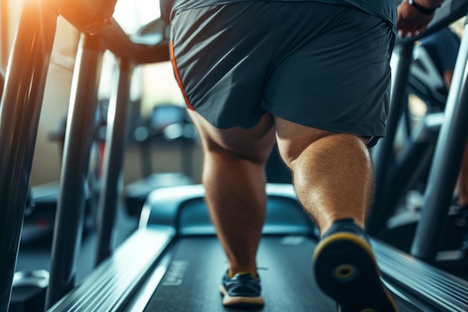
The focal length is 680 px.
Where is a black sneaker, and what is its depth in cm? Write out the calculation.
Pixel: (241, 291)
Endpoints: (220, 286), (262, 298)
Size in pixels = √((262 - 220)² + (298 - 286)²) = 44 px
Real size ≈ 10.5 cm
Distance = focal length · real size / size in pixels = 680 · 10.5 / 44 = 162.3 cm
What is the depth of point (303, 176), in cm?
126.0
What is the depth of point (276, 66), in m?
1.348
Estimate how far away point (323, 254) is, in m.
1.110
